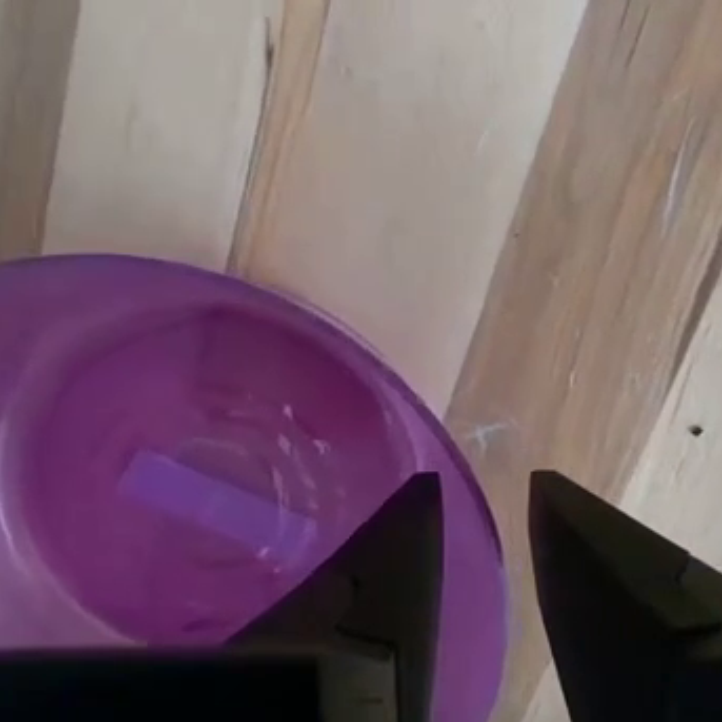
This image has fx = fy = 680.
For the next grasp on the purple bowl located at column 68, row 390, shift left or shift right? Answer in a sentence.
Compared with the jaws, the purple bowl located at column 68, row 390 is off to the left.
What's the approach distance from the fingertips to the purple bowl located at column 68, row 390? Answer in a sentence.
Depth-wise, along the approach, the purple bowl located at column 68, row 390 lies in front of the fingers by 37 mm.
